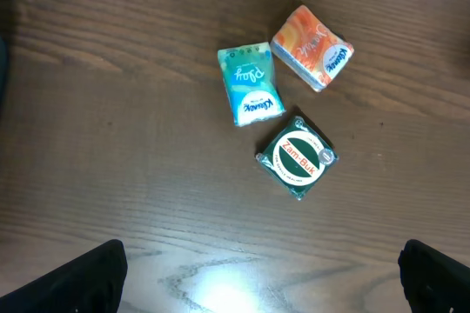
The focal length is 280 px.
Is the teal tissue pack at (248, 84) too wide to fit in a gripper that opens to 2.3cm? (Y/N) Y.
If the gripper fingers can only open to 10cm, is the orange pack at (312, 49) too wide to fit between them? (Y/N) N.
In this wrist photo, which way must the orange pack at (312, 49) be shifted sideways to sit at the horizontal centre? left
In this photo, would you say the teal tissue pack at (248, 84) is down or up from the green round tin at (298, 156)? up
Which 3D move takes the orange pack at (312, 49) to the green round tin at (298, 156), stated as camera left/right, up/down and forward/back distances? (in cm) left: 1.3 / down: 10.8 / forward: 0.6
